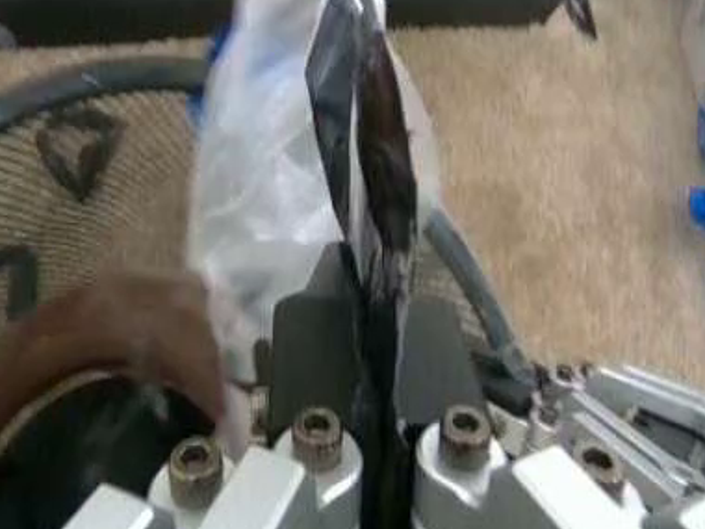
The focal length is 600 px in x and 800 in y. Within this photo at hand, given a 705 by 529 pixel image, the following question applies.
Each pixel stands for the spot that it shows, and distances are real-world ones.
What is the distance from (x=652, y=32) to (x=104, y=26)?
0.716 metres

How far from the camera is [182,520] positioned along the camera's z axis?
85mm

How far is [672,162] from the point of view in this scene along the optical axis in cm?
77.3

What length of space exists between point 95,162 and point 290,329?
1.298ft

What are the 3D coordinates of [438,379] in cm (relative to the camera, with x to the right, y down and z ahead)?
(1.5, 1.5, 10.4)

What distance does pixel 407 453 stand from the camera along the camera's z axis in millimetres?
94

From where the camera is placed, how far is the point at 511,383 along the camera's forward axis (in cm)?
21.2

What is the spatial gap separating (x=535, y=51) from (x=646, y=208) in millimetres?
187

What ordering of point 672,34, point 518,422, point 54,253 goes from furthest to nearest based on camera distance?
1. point 672,34
2. point 54,253
3. point 518,422

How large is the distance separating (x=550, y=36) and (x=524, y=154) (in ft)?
0.504

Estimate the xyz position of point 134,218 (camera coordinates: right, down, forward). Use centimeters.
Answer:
(-17.0, -2.7, 45.8)

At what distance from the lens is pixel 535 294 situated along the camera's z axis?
610mm

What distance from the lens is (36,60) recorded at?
455mm

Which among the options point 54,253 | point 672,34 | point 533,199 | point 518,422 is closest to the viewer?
point 518,422

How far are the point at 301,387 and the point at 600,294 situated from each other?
1.995 feet

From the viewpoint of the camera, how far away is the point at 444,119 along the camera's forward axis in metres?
0.635

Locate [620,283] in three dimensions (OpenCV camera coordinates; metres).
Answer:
(0.283, 0.015, 0.666)

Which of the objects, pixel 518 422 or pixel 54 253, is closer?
pixel 518 422

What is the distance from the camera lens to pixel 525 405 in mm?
208

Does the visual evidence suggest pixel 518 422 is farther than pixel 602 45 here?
No

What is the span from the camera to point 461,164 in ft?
2.044

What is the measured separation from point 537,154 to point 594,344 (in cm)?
16.3
